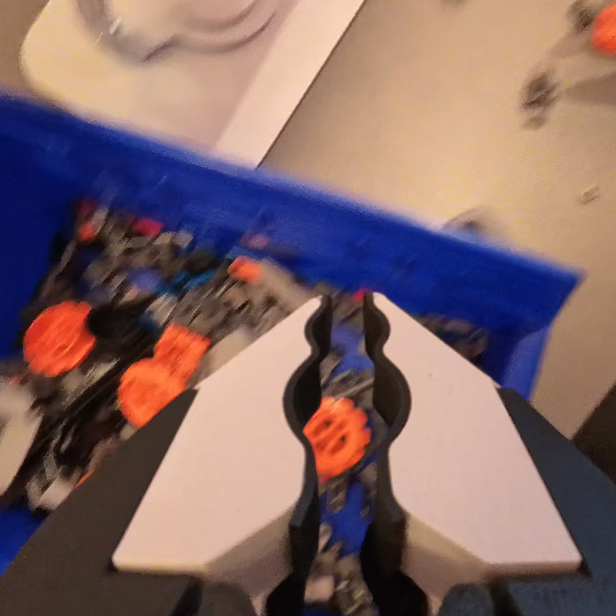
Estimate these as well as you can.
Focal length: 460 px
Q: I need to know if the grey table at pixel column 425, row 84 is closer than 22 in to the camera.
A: yes
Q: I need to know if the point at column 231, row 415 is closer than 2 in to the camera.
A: no
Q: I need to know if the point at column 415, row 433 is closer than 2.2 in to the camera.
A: no
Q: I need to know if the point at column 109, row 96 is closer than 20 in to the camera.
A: yes
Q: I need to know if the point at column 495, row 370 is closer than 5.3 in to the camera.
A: no
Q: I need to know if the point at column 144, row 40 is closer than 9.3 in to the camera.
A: no
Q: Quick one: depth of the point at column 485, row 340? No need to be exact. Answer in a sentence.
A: The point at column 485, row 340 lies at roughly 10 in from the camera.
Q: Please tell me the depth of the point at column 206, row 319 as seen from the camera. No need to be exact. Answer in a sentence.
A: The point at column 206, row 319 lies at roughly 11 in from the camera.
